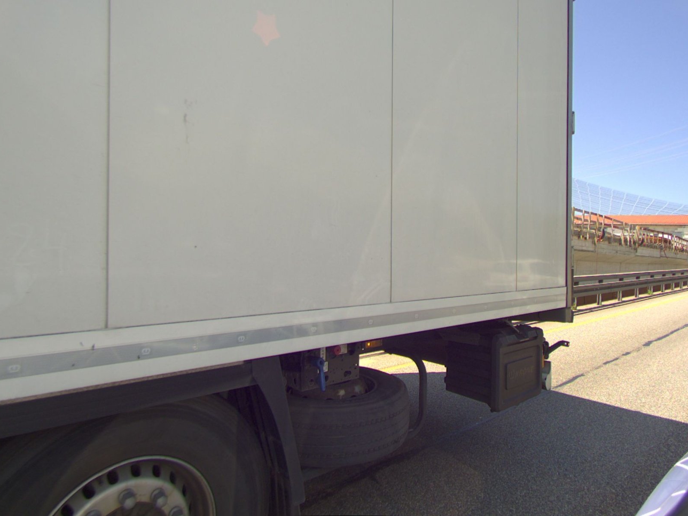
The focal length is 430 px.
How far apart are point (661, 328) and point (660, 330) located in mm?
325

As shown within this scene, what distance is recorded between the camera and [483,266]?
2583 mm

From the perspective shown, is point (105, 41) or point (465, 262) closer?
point (105, 41)

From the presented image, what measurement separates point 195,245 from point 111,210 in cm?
29

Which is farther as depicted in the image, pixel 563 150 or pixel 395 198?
pixel 563 150

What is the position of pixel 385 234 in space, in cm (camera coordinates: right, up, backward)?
(18, 9, -177)

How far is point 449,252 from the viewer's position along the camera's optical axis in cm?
225

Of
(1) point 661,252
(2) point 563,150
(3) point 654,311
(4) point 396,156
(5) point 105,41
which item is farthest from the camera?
(1) point 661,252

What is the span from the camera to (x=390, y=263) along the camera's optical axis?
81.4 inches

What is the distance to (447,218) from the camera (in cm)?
236

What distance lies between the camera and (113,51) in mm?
1169

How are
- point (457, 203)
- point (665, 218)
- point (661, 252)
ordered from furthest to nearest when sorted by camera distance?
point (665, 218)
point (661, 252)
point (457, 203)

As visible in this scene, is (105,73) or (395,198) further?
(395,198)

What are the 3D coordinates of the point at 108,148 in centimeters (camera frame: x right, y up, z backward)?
(-65, 29, -118)

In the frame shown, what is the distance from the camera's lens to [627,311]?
1173cm

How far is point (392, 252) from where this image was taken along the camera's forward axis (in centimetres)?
179

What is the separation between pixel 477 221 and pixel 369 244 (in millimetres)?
1077

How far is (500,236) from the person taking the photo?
8.87 ft

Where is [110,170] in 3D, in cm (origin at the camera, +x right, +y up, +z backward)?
(-66, 24, -122)

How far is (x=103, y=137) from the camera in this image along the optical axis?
3.89 feet

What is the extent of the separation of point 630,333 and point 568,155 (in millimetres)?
6676

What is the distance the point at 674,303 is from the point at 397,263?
1550 centimetres

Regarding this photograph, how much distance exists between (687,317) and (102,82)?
13134 mm
